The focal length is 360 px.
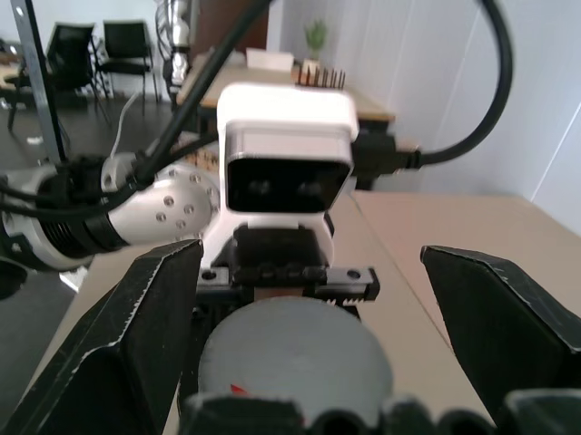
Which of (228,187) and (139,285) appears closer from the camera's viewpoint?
(139,285)

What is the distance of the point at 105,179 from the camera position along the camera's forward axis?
0.717 ft

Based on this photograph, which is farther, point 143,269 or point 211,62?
point 211,62

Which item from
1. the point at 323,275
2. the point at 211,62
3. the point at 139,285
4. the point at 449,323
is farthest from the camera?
the point at 323,275

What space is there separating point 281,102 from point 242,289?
0.071 m

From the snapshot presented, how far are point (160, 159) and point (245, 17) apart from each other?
60 millimetres

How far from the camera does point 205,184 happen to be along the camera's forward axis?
0.221 meters

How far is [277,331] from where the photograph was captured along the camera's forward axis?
0.106m

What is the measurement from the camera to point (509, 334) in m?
0.068

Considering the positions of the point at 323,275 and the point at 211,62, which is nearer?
the point at 211,62

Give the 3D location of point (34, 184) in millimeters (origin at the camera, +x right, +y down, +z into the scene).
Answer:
(-153, -21, 215)

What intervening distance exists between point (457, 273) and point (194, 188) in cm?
16.7

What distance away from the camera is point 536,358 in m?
0.062

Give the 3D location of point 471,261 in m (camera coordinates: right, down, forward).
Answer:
(0.042, 0.010, 0.080)

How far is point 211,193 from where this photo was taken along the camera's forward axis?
0.734 ft

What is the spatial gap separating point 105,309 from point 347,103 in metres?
0.096

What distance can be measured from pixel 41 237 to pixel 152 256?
18.5 cm

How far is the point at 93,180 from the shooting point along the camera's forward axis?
21.9 cm

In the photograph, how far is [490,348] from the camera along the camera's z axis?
7.3cm

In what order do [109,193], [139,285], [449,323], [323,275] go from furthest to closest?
[109,193], [323,275], [449,323], [139,285]

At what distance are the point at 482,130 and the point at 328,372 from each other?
0.113m

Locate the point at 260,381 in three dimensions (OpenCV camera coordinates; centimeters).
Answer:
(-0.6, 4.3, 9.4)

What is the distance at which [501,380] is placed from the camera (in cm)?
7.0
